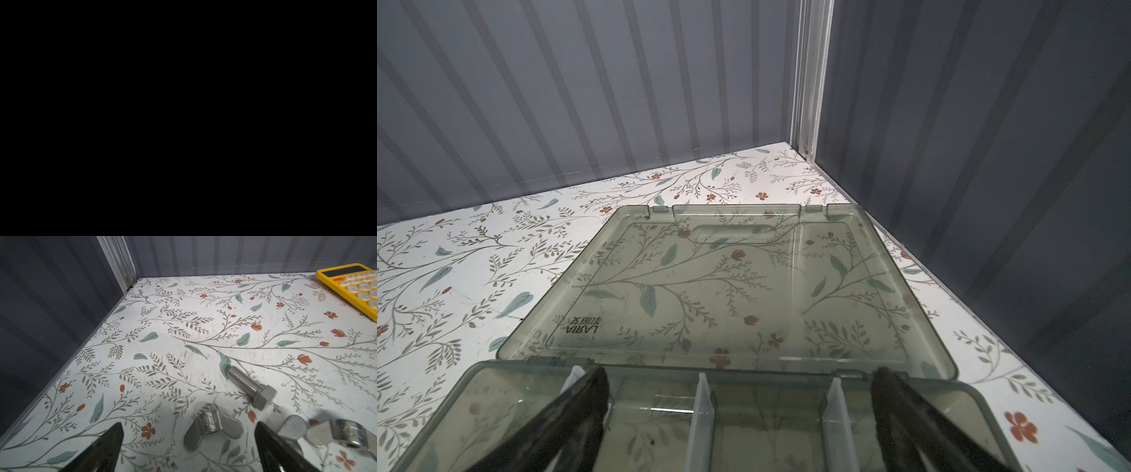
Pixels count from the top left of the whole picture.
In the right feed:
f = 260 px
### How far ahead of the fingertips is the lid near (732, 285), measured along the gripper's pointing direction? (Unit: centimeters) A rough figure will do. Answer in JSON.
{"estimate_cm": 15}

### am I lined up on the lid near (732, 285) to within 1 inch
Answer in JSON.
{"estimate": false}

